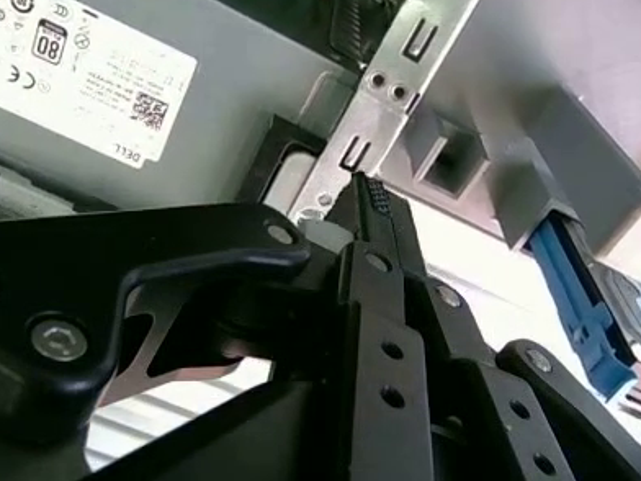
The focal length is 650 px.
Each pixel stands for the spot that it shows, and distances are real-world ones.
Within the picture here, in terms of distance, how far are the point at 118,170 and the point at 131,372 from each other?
13.3cm

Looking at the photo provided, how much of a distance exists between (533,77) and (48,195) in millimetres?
252

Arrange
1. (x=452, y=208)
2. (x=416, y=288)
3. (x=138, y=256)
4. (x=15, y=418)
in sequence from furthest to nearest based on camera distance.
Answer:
(x=452, y=208)
(x=416, y=288)
(x=138, y=256)
(x=15, y=418)

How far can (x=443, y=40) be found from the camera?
175mm

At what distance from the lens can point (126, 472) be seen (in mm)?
66

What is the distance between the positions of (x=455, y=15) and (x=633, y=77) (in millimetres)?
214

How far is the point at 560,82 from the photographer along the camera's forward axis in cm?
34.5

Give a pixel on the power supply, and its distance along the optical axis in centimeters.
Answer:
[49, 35], 19.3 centimeters

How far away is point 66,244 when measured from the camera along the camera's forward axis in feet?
0.29

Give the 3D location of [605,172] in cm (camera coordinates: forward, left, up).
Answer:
(26.5, -11.7, 2.8)

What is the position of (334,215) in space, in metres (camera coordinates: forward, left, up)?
(0.159, -0.003, 0.006)

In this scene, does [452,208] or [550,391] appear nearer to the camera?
[550,391]

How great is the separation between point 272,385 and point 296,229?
0.04m

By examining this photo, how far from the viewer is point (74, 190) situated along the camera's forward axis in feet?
0.71

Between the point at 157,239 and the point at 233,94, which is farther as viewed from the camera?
the point at 233,94

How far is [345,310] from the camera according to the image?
0.10 meters

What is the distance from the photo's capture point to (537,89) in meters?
0.35

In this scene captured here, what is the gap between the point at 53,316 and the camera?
0.08 m
